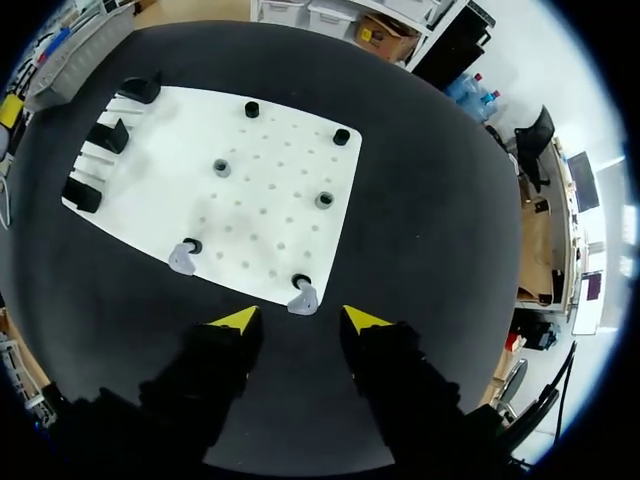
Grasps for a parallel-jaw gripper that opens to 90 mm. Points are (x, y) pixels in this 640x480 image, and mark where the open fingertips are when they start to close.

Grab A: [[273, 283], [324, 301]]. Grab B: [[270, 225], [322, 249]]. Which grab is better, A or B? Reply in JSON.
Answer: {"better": "A", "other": "misses"}

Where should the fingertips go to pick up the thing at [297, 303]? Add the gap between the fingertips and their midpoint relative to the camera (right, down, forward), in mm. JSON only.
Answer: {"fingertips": [[273, 281], [326, 300]], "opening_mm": 39, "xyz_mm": [-5, 39, 138]}

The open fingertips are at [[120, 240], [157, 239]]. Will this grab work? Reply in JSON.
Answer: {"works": false, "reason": "misses"}

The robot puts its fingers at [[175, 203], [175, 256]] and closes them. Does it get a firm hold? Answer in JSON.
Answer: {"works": false, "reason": "finger_hits_object"}

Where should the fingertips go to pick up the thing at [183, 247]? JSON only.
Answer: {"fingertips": [[190, 228], [190, 283]]}

